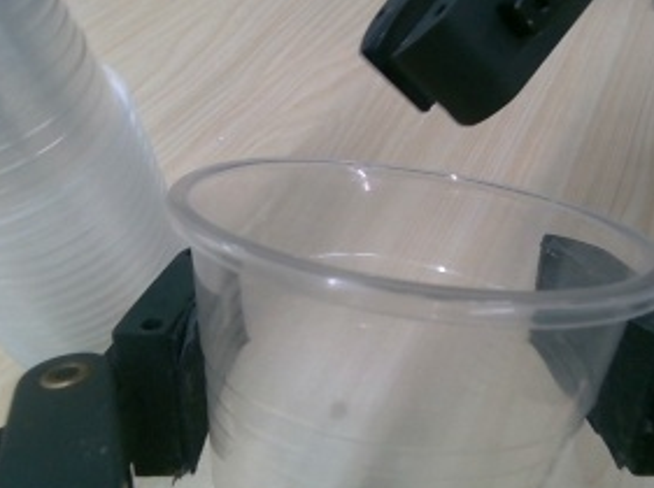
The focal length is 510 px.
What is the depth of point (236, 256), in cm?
6.3
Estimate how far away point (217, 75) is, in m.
0.314
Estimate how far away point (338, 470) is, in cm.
6.8
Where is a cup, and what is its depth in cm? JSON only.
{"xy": [408, 370], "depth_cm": 6.1}
